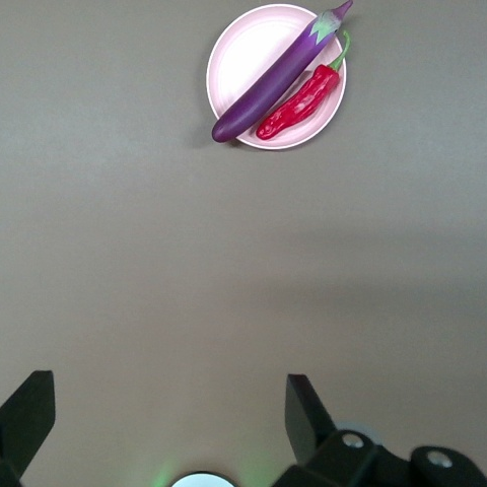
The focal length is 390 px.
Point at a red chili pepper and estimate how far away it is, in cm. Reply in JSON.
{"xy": [316, 90], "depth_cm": 54.4}
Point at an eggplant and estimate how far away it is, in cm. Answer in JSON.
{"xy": [259, 98], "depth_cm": 53.8}
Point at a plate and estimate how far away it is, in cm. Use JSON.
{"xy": [257, 38], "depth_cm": 57.0}
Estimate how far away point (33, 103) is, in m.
0.614
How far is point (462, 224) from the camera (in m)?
0.603
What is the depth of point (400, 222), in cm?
60.9
